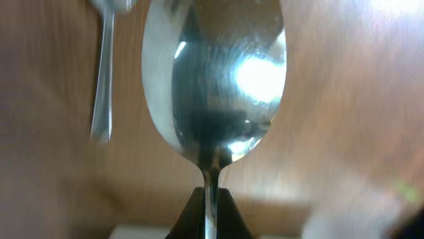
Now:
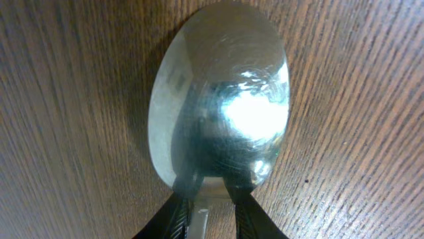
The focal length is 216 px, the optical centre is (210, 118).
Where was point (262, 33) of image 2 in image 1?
out of view
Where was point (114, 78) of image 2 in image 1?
out of view
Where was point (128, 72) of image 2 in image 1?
out of view
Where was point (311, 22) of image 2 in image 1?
out of view
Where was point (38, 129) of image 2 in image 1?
out of view
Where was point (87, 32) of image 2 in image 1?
out of view
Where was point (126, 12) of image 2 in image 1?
out of view
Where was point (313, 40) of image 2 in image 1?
out of view
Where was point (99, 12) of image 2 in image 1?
out of view
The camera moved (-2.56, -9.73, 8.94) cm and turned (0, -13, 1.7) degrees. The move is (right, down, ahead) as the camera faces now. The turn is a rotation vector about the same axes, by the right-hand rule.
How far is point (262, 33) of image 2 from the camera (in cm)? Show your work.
Match in image 1: out of view, so can't triangulate
Estimated depth ~ 6.0 cm
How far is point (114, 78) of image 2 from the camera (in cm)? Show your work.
Match in image 1: out of view, so can't triangulate
Estimated depth ~ 7.6 cm
